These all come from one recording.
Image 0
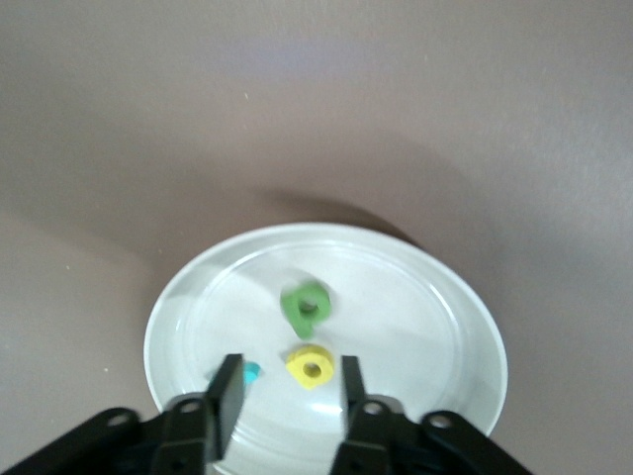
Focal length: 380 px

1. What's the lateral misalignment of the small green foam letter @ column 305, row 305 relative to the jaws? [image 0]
Right: 0.4 centimetres
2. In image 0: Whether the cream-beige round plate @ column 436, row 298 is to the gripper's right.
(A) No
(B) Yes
B
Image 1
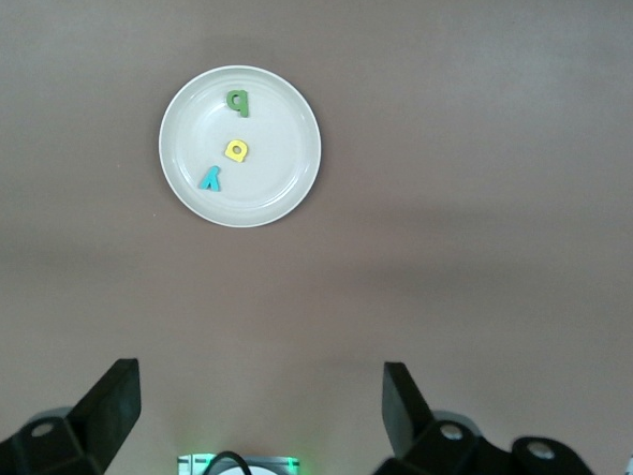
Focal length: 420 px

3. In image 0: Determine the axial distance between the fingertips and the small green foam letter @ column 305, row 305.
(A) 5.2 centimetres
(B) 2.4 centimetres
A
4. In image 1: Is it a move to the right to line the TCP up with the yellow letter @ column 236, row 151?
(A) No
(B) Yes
A
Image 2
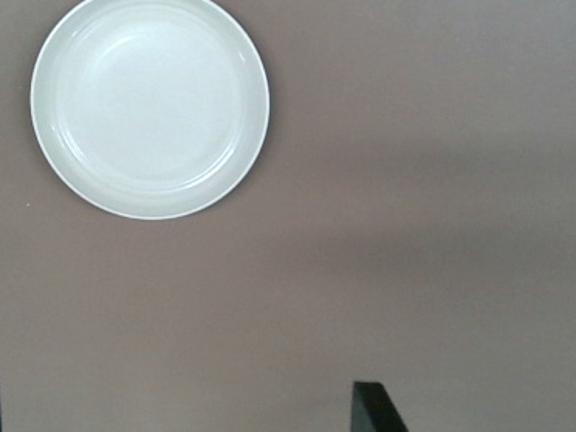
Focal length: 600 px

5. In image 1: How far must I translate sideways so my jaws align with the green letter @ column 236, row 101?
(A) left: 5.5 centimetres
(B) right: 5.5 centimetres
A
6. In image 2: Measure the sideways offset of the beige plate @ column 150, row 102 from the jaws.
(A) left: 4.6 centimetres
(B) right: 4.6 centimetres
A
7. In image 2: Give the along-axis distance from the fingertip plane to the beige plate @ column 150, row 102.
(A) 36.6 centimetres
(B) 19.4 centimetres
A
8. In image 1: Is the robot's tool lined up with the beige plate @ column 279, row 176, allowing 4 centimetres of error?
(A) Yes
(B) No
B
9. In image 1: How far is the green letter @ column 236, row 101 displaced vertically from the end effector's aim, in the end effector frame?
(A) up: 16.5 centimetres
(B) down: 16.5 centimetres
A
